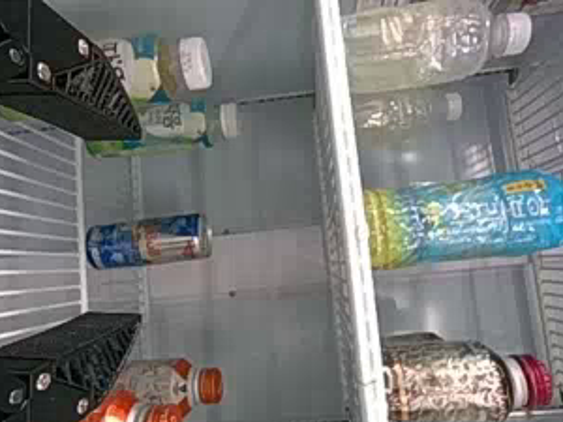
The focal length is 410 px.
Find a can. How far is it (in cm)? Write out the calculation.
Position in the image: (164, 239)
Endpoints: (88, 249), (211, 234)
Span in the image = sqrt((211 - 88)^2 + (249 - 234)^2) = 124 px
Actual span ≈ 13.5 cm
Distance = focal length * actual span / span in the image = 410 * 13.5 / 124 = 44.6 cm
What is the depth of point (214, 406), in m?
0.580
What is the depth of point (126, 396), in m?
0.323
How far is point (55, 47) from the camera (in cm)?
12.3
